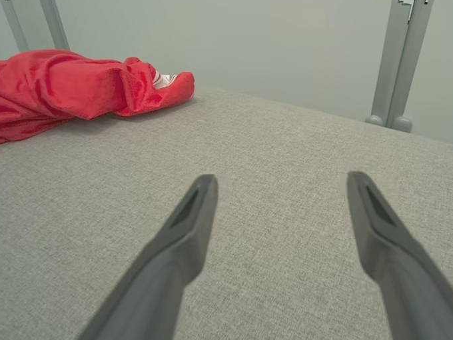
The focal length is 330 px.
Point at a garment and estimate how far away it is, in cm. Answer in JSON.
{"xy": [37, 95], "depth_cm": 34.7}
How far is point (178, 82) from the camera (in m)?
0.415
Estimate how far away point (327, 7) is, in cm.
62.5
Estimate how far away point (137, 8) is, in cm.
81.5
